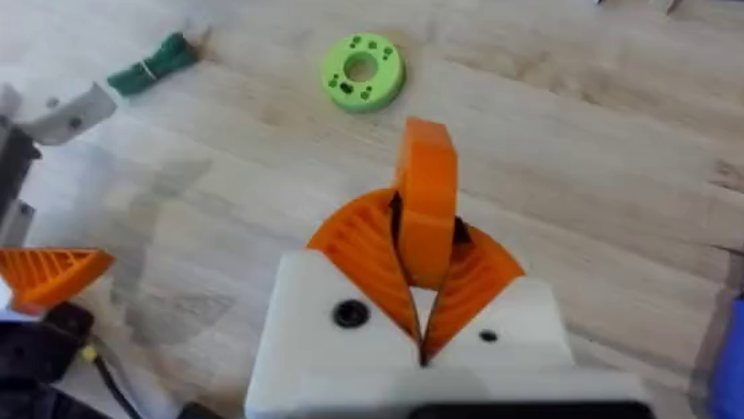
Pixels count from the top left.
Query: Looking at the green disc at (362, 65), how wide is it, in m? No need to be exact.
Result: 0.09
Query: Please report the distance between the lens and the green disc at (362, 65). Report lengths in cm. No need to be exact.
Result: 54
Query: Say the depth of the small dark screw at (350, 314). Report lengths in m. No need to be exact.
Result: 0.14
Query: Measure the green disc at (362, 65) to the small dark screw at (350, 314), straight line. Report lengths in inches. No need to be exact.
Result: 17
